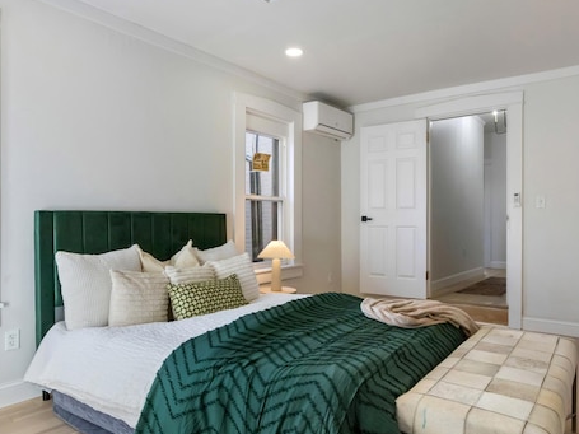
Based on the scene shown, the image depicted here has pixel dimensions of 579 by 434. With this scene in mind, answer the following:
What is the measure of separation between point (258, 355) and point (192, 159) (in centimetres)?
224

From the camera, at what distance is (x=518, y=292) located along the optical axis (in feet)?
13.0

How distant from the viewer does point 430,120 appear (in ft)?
15.3

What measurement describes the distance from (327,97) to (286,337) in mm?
3619

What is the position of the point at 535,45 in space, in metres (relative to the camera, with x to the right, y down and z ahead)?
(1.93, -1.35, 3.34)

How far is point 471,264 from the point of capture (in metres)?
6.82

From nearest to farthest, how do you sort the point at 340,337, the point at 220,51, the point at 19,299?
1. the point at 340,337
2. the point at 19,299
3. the point at 220,51

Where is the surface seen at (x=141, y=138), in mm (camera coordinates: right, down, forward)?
(-1062, -564, 3069)

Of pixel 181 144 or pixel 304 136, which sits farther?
pixel 304 136

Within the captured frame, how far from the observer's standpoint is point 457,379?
1457 mm

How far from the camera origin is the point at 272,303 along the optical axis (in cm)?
262

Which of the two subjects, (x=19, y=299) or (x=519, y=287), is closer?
(x=19, y=299)

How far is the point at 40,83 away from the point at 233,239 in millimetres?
1855

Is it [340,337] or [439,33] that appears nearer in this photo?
[340,337]

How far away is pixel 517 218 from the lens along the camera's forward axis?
403cm

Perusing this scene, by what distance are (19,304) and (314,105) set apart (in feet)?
10.9

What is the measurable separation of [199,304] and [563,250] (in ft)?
11.0

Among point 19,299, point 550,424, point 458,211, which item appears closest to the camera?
point 550,424

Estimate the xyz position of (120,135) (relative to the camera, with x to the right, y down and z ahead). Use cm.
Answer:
(-116, -56, 294)

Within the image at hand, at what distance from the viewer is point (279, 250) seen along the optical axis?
3752 mm

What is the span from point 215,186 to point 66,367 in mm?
1913

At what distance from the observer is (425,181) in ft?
15.3

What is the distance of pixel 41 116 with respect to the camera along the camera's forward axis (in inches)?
100
